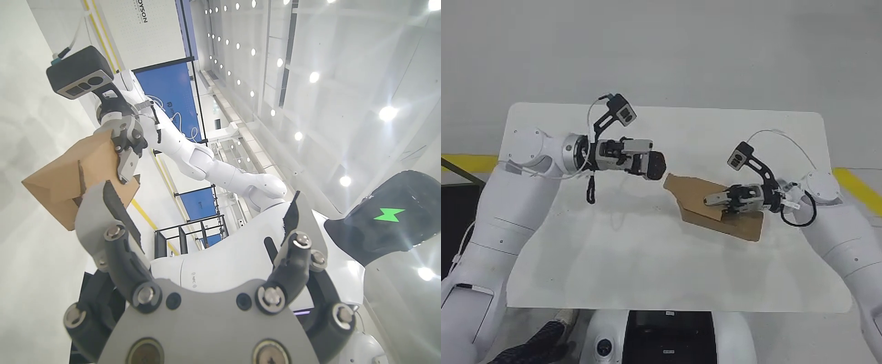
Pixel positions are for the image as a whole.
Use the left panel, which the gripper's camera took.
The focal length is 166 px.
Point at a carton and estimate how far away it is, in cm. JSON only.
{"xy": [63, 179], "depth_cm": 16.4}
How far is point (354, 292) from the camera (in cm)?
32.4
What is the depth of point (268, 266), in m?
0.37
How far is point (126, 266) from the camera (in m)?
0.06
